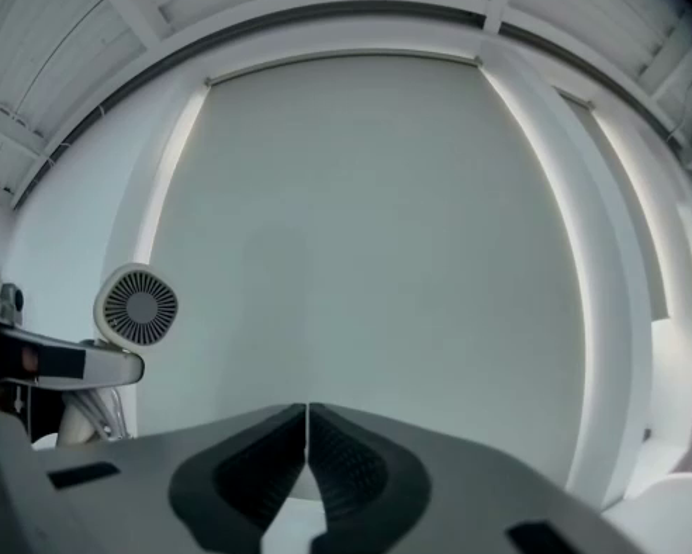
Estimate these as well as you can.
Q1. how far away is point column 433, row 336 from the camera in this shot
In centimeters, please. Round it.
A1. 49 centimeters.

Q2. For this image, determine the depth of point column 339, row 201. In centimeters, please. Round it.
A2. 58 centimeters.

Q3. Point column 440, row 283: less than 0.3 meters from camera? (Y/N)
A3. N.

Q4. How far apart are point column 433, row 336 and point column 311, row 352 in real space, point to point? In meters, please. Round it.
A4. 0.29 meters.

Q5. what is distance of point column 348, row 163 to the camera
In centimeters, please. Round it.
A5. 61 centimeters.

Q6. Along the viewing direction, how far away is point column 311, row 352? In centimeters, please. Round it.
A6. 47 centimeters.

